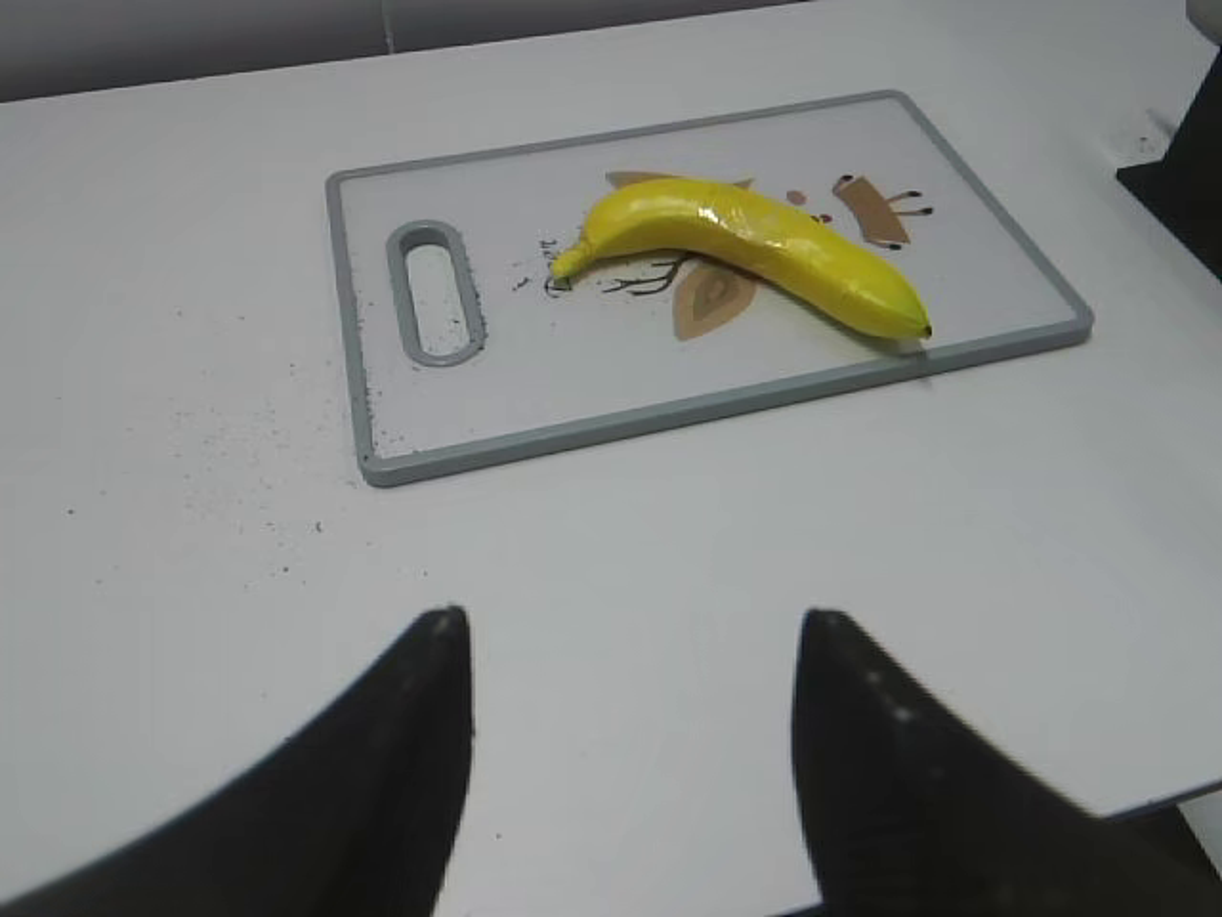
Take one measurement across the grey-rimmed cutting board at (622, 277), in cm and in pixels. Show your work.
Real size ≈ 35.9 cm
Edges: (344, 333), (998, 202)
Size in the image = √((998 - 344)² + (333 - 202)²) = 667 px
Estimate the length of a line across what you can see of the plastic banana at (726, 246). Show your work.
Real size ≈ 16.0 cm
Edges: (587, 221), (905, 279)
Size in the image = √((905 - 587)² + (279 - 221)²) = 323 px
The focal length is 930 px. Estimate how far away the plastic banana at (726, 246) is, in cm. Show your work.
Distance = focal length × real size / size in the image = 930 × 16.0 / 323 = 46.1 cm
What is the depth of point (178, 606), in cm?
38.4
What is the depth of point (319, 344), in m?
0.476
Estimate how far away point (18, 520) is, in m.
0.414
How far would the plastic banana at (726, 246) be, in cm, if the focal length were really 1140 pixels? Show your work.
Distance = focal length × real size / size in the image = 1140 × 16.0 / 323 = 56.5 cm
